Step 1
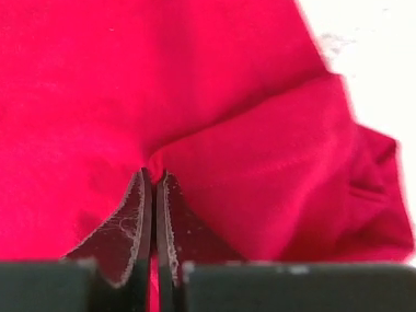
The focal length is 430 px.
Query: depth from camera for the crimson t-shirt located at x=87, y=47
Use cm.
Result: 14.2
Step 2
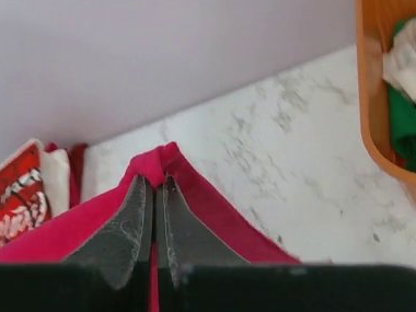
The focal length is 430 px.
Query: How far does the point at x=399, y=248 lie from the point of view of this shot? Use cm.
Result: 56.2
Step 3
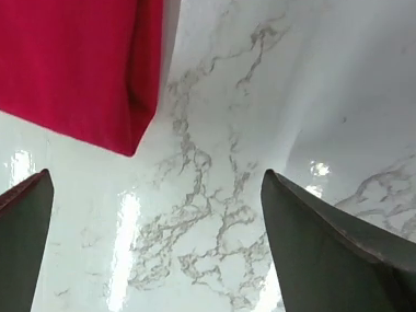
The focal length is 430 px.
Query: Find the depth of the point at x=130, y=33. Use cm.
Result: 14.9
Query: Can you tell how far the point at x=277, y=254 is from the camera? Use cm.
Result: 13.8
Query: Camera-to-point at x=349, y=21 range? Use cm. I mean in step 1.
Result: 15.7
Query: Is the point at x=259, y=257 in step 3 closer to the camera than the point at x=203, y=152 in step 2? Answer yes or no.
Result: yes
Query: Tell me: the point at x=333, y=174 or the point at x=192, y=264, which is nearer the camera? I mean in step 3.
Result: point at x=333, y=174
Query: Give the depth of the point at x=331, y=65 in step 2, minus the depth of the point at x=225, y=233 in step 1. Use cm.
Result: 59.5
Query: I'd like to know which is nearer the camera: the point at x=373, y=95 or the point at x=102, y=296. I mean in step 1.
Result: point at x=102, y=296
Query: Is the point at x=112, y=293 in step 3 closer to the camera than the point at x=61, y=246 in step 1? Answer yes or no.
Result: no
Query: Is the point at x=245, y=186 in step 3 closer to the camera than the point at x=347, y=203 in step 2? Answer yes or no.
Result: yes
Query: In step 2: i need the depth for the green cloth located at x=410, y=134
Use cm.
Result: 55.1
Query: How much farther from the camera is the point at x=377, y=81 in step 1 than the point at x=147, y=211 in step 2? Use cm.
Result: 6.1
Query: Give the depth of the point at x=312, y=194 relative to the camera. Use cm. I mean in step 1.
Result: 16.4
